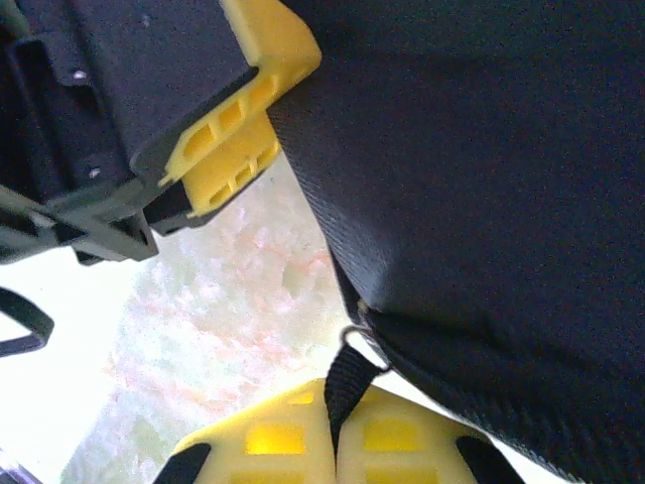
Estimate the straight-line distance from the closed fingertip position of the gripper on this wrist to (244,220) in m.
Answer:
0.15

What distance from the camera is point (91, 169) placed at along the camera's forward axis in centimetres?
8.8

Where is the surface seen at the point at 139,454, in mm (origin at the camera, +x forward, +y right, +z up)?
(287, -137, -156)

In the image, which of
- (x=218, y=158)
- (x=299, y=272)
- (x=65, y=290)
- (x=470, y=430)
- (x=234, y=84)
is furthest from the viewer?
(x=65, y=290)

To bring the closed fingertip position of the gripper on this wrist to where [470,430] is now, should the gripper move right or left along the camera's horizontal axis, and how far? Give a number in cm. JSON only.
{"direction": "right", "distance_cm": 2.3}

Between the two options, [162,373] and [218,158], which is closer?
[218,158]

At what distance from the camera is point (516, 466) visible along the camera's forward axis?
0.16 m

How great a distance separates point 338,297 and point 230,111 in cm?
12.5

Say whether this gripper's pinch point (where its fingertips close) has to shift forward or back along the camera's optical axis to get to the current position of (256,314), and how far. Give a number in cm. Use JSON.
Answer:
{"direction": "forward", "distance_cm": 13.6}

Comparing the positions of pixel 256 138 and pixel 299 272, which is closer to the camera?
pixel 256 138

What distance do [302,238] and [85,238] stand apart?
4.74 inches

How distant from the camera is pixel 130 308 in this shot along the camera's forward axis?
0.941 ft

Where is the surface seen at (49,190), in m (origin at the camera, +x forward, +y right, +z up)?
(0.084, -0.060, 0.011)

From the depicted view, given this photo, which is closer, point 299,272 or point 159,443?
point 299,272

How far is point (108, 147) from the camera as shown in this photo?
9.0 centimetres

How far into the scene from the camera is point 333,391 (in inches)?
3.12

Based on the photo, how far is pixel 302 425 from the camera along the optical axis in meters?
0.07

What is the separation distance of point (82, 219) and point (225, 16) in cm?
5.9

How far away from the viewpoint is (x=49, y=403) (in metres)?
0.35

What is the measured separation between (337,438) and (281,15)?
10.5 cm

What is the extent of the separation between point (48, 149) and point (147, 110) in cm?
2.3

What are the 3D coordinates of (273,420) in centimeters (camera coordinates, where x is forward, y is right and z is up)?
(7.1, -0.9, -3.2)

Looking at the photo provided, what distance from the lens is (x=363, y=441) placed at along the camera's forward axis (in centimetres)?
6.6

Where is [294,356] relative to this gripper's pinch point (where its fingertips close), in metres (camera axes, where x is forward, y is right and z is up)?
(0.124, -0.019, -0.027)

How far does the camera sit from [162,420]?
0.27 m

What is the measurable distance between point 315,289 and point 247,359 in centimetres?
6.6

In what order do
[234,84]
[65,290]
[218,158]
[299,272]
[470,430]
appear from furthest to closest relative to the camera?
[65,290]
[299,272]
[218,158]
[234,84]
[470,430]
